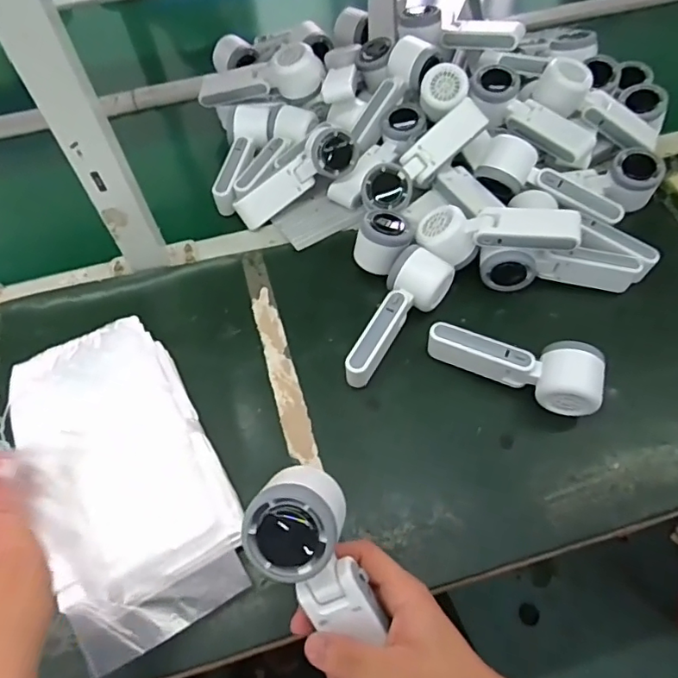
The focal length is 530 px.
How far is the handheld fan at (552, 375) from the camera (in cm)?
52.2
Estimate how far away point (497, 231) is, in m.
0.54
